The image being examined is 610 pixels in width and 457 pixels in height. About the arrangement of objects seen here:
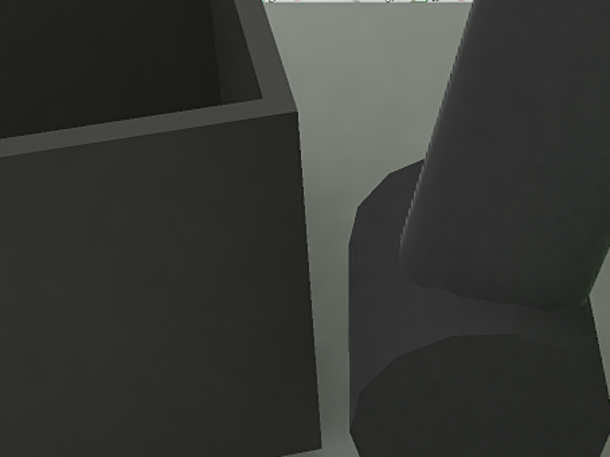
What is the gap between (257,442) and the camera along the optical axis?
763 mm

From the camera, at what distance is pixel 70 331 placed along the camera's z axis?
689 millimetres

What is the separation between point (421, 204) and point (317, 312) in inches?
12.76

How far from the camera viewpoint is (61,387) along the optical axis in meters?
0.71

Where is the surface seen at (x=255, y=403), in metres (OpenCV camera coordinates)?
(-0.025, 0.089, 0.744)

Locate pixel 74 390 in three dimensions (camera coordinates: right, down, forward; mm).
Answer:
(-112, 79, 714)

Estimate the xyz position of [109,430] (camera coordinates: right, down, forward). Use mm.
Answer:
(-98, 101, 736)

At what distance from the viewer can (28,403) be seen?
2.342 ft

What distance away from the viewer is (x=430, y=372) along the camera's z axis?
1.739 ft

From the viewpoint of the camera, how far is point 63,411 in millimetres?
722

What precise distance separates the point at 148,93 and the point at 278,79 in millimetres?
271

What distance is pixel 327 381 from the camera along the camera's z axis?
81.3 centimetres

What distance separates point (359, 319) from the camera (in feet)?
1.86

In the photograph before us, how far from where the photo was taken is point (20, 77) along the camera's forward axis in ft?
2.90
